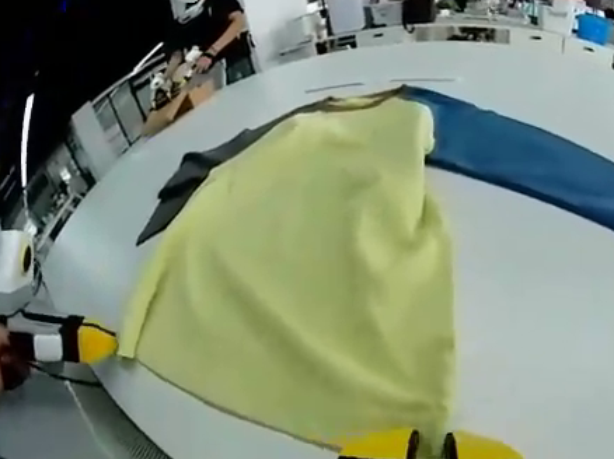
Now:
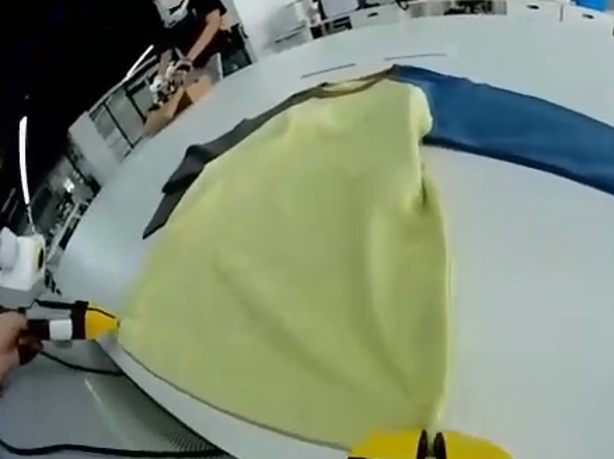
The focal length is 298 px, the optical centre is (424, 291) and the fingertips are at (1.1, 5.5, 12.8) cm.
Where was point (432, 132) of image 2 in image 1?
[434, 154]
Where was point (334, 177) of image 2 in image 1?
[338, 191]
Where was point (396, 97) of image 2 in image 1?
[404, 115]
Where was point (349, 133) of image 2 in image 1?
[356, 148]
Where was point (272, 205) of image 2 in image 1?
[276, 216]
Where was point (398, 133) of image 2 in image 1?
[405, 151]
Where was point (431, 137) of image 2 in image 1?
[432, 159]
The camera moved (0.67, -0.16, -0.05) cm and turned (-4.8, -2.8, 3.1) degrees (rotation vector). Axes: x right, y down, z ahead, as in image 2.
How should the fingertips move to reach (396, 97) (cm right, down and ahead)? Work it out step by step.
In image 1: (404, 115)
Lens distortion: too large to triangulate
Estimated depth: about 24.0 cm
Right of the camera: about -2.8 cm
Down from the camera: about -18.6 cm
From the fingertips = (right, down, depth) - fingertips = (-2.8, -18.6, 24.0) - (1.1, 5.5, 12.8) = (-3.9, -24.1, 11.2) cm
Between the fingers? no
